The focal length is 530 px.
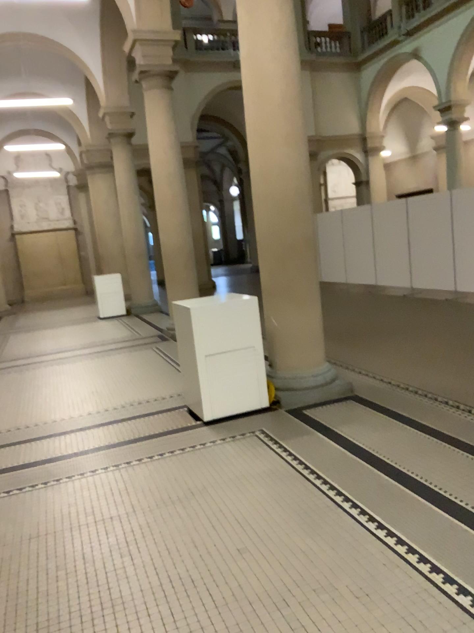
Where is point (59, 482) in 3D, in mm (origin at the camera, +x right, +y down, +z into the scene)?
(-1215, 1137, 3592)

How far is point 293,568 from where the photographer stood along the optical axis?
93.1 inches

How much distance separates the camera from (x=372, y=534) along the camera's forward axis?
2562 millimetres

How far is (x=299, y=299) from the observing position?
468 cm

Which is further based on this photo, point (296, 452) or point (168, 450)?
point (168, 450)

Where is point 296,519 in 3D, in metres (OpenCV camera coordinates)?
(0.31, 1.07, 2.77)

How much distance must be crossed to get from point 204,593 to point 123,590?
1.24 ft

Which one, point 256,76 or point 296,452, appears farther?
point 256,76

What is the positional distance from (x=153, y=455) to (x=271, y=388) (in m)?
1.31

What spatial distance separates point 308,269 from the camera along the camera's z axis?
4715 millimetres

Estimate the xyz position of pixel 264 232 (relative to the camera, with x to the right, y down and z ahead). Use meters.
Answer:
(0.23, -0.71, 4.60)

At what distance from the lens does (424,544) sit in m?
2.43

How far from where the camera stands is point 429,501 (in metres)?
2.78

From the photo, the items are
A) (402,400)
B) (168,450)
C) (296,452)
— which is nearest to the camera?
(296,452)

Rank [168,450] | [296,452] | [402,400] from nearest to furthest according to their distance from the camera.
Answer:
[296,452] < [168,450] < [402,400]

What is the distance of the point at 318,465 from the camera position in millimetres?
3383

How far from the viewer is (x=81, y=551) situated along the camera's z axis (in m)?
2.70

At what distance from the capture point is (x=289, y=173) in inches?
176

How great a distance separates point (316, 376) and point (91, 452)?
2.04 metres

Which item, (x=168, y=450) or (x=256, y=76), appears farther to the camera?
(x=256, y=76)

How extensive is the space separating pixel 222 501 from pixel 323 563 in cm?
82

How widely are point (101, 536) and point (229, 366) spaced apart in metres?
1.90

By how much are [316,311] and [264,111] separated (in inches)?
70.2
